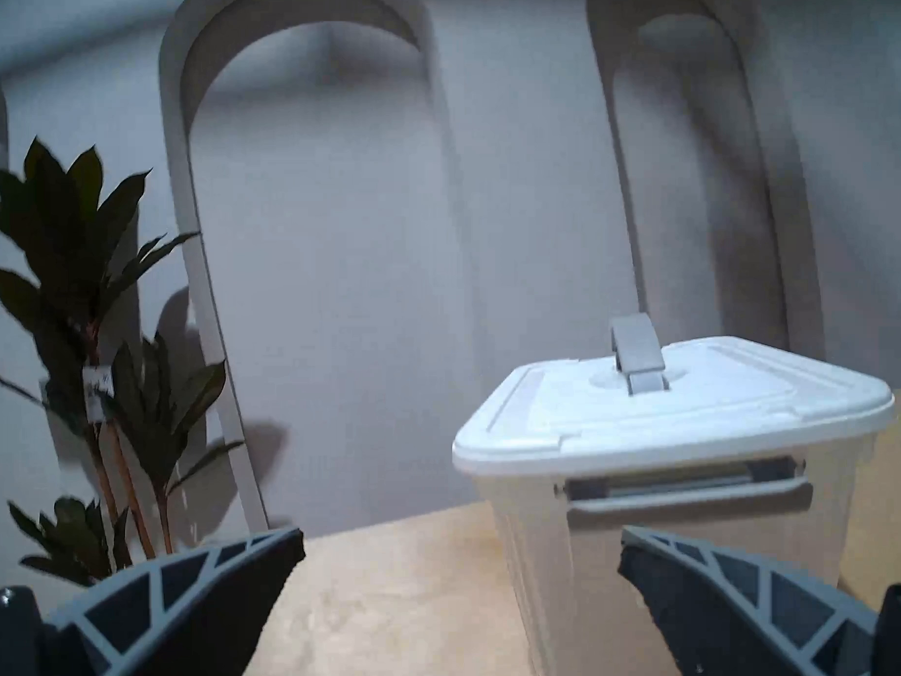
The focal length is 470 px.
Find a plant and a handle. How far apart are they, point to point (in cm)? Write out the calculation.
Plant: at (155, 422), depth ≈ 112.6 cm
Handle: at (686, 497), depth ≈ 20.4 cm
Gap across the image ≈ 89.1 cm
Depth gap = 112.6 - 20.4 = 92.2 cm
Distance = √(gap across the image² + depth gap²) = √(89.1² + 92.2²) = 128.2 cm
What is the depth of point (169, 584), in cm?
7.6
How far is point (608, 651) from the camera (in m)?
0.25
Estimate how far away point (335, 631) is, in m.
0.40
